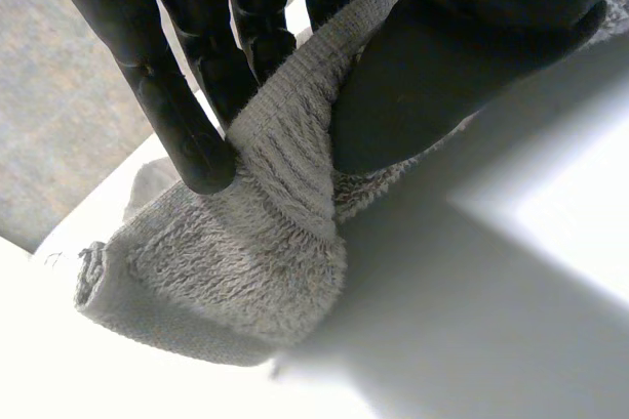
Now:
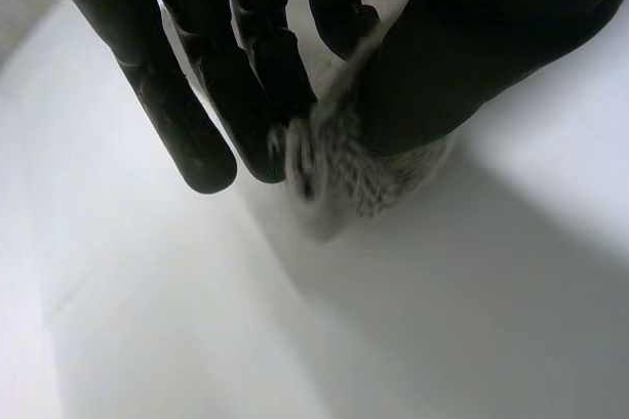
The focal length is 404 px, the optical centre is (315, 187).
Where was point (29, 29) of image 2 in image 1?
[80, 198]
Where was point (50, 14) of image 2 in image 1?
[100, 187]
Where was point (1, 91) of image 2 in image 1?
[39, 257]
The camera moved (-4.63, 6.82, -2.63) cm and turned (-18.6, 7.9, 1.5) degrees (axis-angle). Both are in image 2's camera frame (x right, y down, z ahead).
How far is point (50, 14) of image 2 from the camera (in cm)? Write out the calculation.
Match in image 1: (100, 187)
Lens distortion: small
Corrected for the turn = (100, 187) rotated by (18.6, -7.9, -1.5) degrees = (5, 52)
Disparity in x = 5 - 50 = -45 px
Pixels from centre = 5 - 315 = -310 px
Depth = (focal length × move right - pixels from centre × move ahead) / disparity = (404 × (-4.63) - (-310) × (-2.63)) / (-45) = (-1870.52 - 815.3) / (-45) = -2685.82 / (-45) = 59.7 cm
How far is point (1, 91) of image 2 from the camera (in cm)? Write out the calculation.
Match in image 1: (39, 257)
Lens distortion: small
Corrected for the turn = (39, 257) rotated by (18.6, -7.9, -1.5) degrees = (-49, 134)
Disparity in x = -49 - 1 = -50 px
Pixels from centre = -49 - 315 = -364 px
Depth = (focal length × move right - pixels from centre × move ahead) / disparity = (404 × (-4.63) - (-364) × (-2.63)) / (-50) = (-1870.52 - 957.32) / (-50) = -2827.84 / (-50) = 56.6 cm
